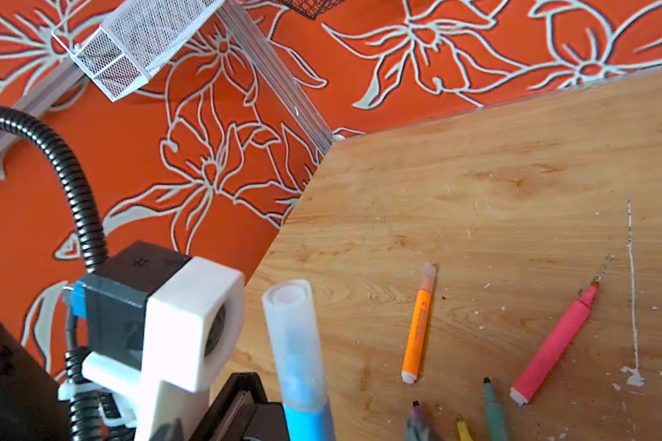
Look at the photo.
Input: If this image were split down the middle into two tiles, which tile would lack the yellow pen seen at (x=464, y=436), right or left?
Output: left
Input: To line the yellow pen seen at (x=464, y=436) up vertically with the pen cap seen at (x=293, y=302) in the picture, must the yellow pen seen at (x=464, y=436) slide to the left?
Output: yes
Input: Turn the image upside down: which of the yellow pen seen at (x=464, y=436) or the orange pen seen at (x=416, y=340) would now appear higher?
Output: the yellow pen
Input: For an observer opposite the camera and looking at it, does the pink pen seen at (x=570, y=323) appear to the right of the orange pen seen at (x=416, y=340)?
Output: no
Input: From which side should air be blown at the pink pen seen at (x=570, y=323) to move it away from the photo's middle, left or right?
Output: left
Input: Numbering them 1 and 2 from the left in this photo, which gets number 1, the orange pen seen at (x=416, y=340) or the pen cap seen at (x=293, y=302)?
Output: the pen cap
